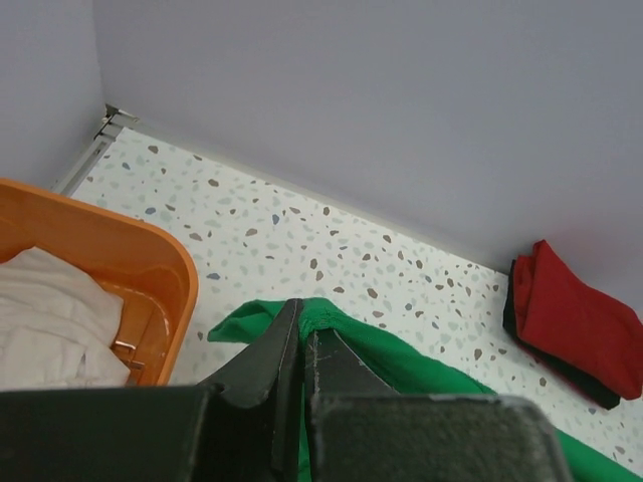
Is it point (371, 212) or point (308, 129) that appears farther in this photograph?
point (371, 212)

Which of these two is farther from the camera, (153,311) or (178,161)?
(178,161)

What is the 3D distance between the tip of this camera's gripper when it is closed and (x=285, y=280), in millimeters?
485

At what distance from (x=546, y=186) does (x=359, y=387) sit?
2.404 feet

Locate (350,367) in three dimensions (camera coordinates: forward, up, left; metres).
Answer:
(0.085, -0.027, -0.005)

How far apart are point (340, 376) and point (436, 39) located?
53.2cm

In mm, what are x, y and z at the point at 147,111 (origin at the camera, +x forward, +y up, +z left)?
(672, 229, 313)

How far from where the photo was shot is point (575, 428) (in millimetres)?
681

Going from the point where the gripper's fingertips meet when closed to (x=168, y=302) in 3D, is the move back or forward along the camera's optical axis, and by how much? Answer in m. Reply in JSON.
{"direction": "forward", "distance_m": 0.348}

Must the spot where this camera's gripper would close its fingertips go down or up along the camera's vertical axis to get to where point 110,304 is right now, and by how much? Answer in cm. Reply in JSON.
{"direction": "down", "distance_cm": 5.1}

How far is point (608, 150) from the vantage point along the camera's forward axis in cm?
58.7

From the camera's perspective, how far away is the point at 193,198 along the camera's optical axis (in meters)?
0.645

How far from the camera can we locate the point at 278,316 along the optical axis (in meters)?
0.121

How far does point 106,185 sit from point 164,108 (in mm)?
164

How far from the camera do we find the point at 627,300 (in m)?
0.876

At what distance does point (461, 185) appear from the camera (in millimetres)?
688

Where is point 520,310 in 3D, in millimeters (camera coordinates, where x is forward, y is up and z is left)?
(688, -118, -341)

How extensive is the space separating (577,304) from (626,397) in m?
0.172

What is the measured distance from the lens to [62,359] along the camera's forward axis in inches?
16.75

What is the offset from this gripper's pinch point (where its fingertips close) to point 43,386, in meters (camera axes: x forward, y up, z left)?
(0.258, -0.125, 0.290)

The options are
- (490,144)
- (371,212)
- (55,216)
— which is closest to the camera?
(55,216)

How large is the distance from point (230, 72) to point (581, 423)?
0.839 m

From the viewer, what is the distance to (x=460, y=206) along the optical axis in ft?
2.384

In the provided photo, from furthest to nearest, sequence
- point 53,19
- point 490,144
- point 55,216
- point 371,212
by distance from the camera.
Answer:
point 371,212 > point 490,144 > point 53,19 > point 55,216

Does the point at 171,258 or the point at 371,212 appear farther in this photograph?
the point at 371,212

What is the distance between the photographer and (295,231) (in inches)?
26.94

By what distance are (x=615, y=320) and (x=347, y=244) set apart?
0.522m
